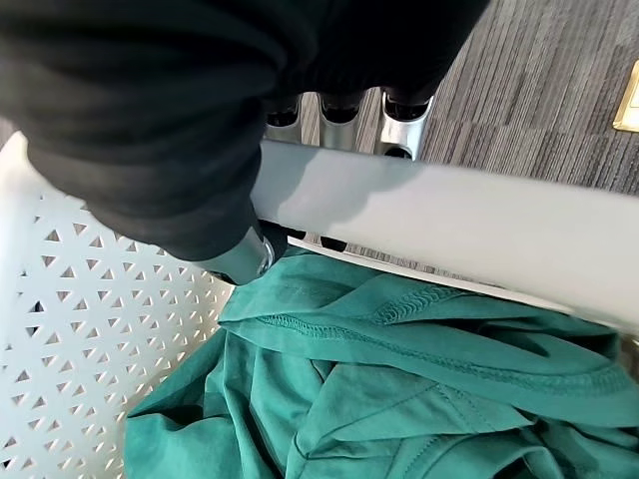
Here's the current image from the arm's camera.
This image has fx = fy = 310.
- The surface at (x=73, y=223) to the surface at (x=628, y=339), how far?
[a] 8.9 inches
[b] 4.7 inches
[c] 31.4 inches
[d] 16.7 inches
- a
- i need the depth for the surface at (x=73, y=223)
[a] 3.4 inches
[b] 5.2 inches
[c] 8.0 inches
- b
- Is the distance from the camera to the surface at (x=604, y=264) greater than the distance to the surface at (x=628, y=339)?
[a] Yes
[b] No
- b
- Distance of the surface at (x=53, y=359) from the lens?
[a] 5.7 inches
[b] 12.1 inches
- a
- What depth would a depth sensor at the camera report for the surface at (x=83, y=217)?
[a] 5.4 inches
[b] 3.8 inches
[c] 7.6 inches
[d] 10.7 inches
- a
- Please tell me the depth of the surface at (x=202, y=282) as seen from the camera.
[a] 33.5 inches
[b] 17.0 inches
[c] 8.6 inches
- c
